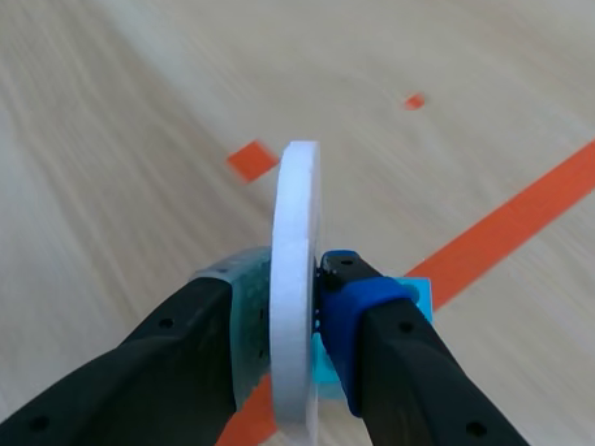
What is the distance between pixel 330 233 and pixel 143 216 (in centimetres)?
8.3

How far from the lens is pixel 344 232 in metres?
0.22

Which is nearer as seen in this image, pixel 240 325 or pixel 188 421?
pixel 188 421

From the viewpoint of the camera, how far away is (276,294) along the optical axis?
96mm

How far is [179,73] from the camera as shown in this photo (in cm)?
28.7

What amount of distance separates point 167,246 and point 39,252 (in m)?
0.06

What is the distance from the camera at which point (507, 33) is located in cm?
28.7

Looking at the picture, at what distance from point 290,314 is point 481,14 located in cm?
27.1

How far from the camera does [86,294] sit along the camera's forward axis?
21.3 cm

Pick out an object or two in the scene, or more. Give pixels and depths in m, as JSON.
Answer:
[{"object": "token", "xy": [296, 269], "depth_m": 0.096}]

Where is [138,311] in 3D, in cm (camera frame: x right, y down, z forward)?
(-6.2, 3.5, 20.6)

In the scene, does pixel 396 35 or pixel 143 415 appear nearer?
pixel 143 415

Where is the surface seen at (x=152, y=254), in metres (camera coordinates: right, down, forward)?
(-0.060, 0.013, 0.221)

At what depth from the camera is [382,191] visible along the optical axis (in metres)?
0.23

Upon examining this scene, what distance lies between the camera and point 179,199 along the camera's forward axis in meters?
0.24

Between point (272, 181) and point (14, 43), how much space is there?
187 millimetres

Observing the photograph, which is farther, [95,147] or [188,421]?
[95,147]

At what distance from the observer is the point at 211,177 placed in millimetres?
243
